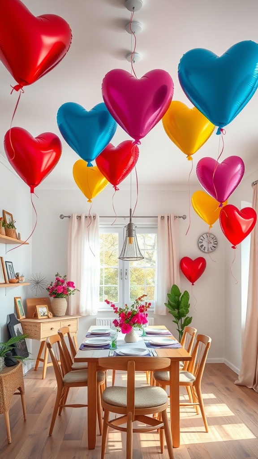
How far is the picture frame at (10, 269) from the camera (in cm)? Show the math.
Opposite edges: (8, 261), (12, 279)
Actual size ≈ 22.9 cm
Apparent size = √((12 - 8)² + (279 - 261)²) = 18 px
Focal length ≈ 370 px
Distance from the camera = focal length · actual size / apparent size = 370 · 22.9 / 18 = 470.7 cm
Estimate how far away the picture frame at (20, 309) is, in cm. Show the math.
Opposite edges: (17, 297), (21, 319)
Actual size ≈ 31.2 cm
Apparent size = √((21 - 17)² + (319 - 297)²) = 22 px
Distance from the camera = focal length · actual size / apparent size = 370 · 31.2 / 22 = 524.7 cm
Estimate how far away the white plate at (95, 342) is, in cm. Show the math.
Opposite edges: (83, 341), (110, 341)
Actual size ≈ 25.1 cm
Apparent size = 110 - 83 = 27 px
Distance from the camera = focal length · actual size / apparent size = 370 · 25.1 / 27 = 344.0 cm
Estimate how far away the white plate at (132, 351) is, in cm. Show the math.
Opposite edges: (115, 352), (149, 352)
Actual size ≈ 28.2 cm
Apparent size = 149 - 115 = 34 px
Distance from the camera = focal length · actual size / apparent size = 370 · 28.2 / 34 = 306.9 cm
